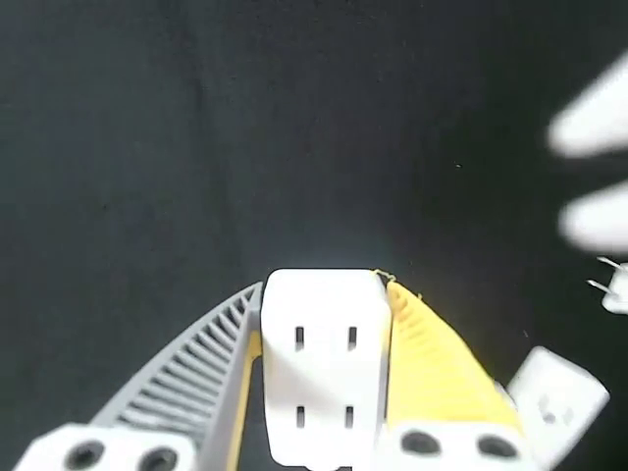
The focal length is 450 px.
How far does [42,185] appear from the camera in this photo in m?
0.248

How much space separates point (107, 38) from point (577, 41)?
0.234 metres

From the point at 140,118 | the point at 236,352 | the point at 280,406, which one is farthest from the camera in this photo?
the point at 140,118

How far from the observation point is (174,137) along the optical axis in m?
0.235

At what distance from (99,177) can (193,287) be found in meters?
0.079

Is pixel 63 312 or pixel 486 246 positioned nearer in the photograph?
pixel 486 246

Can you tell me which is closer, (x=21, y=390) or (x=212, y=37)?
(x=212, y=37)

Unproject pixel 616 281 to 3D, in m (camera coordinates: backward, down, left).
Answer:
(-0.207, 0.024, -0.145)

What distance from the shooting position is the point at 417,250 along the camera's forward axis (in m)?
0.220

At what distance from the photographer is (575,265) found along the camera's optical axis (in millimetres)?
210

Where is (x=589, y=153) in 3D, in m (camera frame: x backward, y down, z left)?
(-0.207, -0.035, -0.132)

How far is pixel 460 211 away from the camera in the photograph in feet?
0.709

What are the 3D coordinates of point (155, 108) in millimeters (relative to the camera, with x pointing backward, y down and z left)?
(-236, -64, 78)

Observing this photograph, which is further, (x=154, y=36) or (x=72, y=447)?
(x=154, y=36)

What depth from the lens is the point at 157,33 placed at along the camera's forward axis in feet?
0.769

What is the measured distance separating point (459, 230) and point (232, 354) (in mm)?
150

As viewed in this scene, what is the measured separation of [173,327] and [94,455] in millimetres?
172

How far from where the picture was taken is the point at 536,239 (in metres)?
0.212

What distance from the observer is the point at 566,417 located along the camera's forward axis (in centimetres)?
19.9

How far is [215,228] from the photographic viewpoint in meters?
0.234

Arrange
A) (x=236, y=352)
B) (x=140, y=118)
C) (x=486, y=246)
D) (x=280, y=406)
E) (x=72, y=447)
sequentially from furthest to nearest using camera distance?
(x=140, y=118) → (x=486, y=246) → (x=280, y=406) → (x=236, y=352) → (x=72, y=447)

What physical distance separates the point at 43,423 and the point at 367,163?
23.1 centimetres

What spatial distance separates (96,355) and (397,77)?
0.217 m
